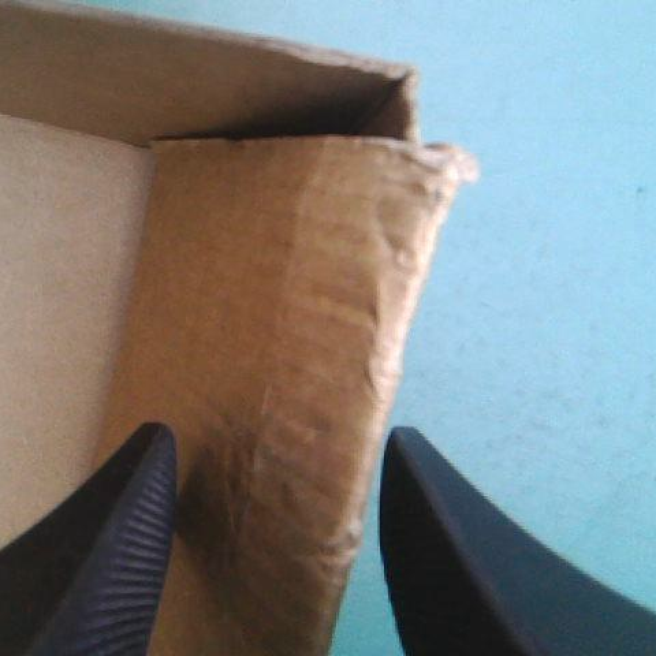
Query: In the direction the gripper is pointing, how far off is the box seen at 114,222?
Result: Roughly 7.8 cm.
Query: Is the target, the box seen at 114,222, left or right of where the fingers are?
Result: Left.
Query: Does the robot need to move its hand up or down, as its camera sees things, to point at the box seen at 114,222?
Result: Up.
